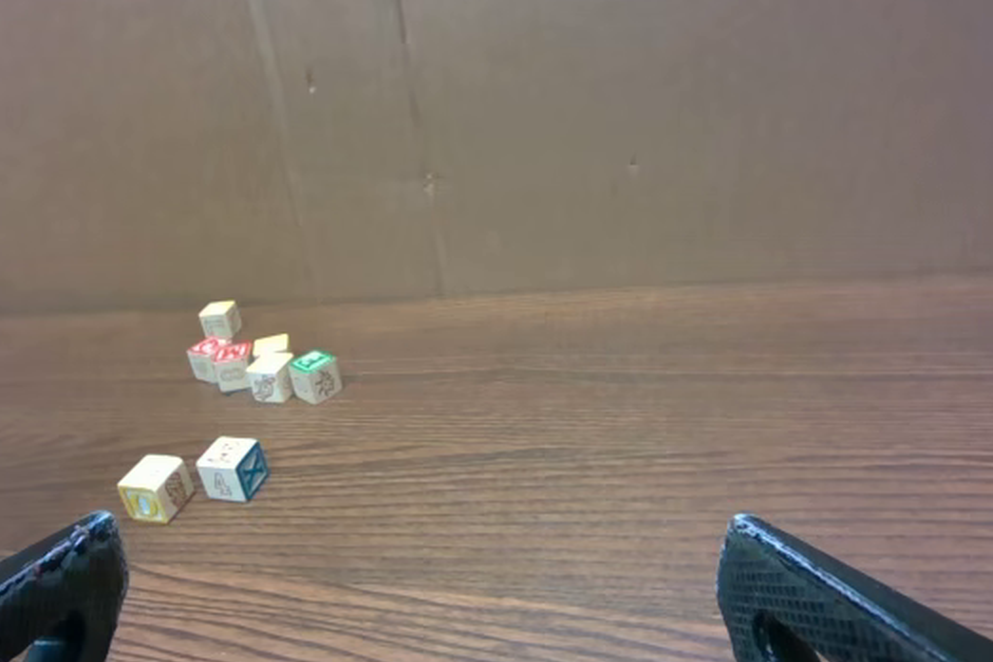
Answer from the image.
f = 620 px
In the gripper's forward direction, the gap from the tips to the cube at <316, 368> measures 0.36 m.
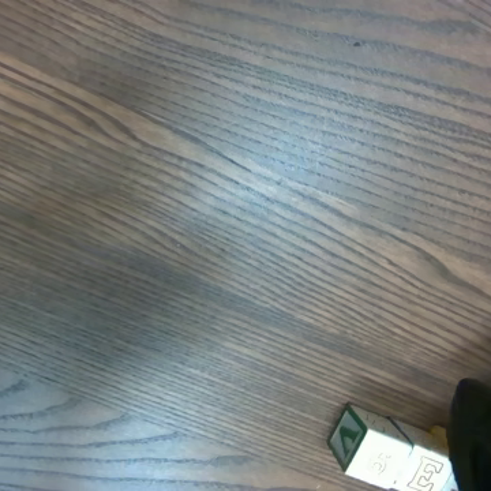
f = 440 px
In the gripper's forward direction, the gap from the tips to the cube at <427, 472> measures 0.10 m.
